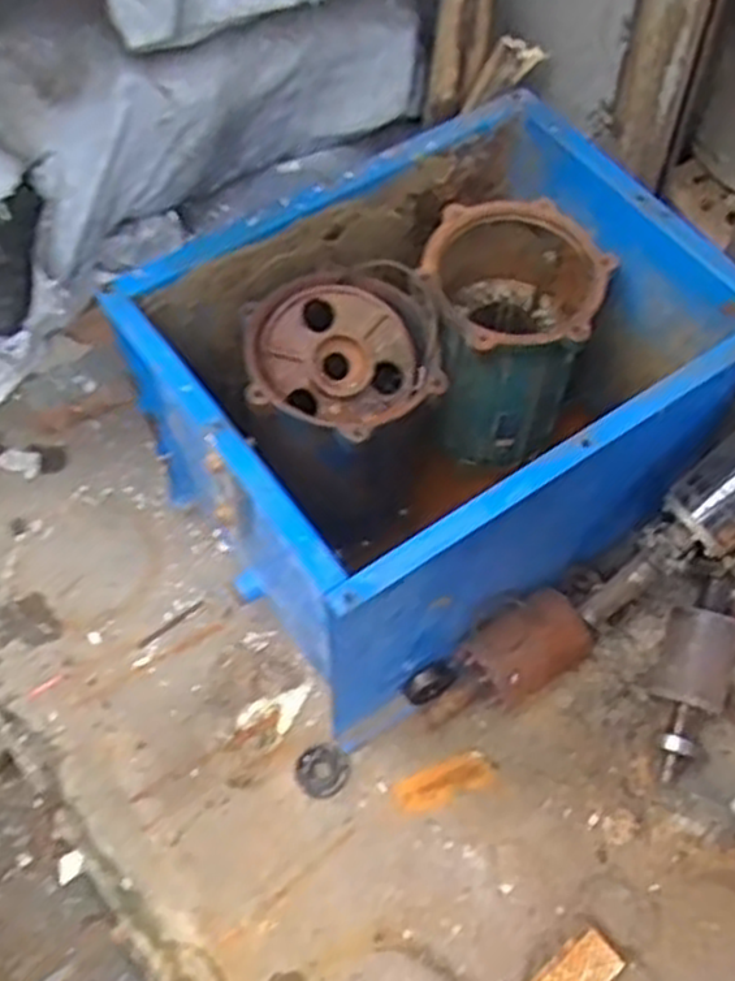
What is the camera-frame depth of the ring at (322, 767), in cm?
91.8
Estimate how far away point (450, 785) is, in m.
0.911
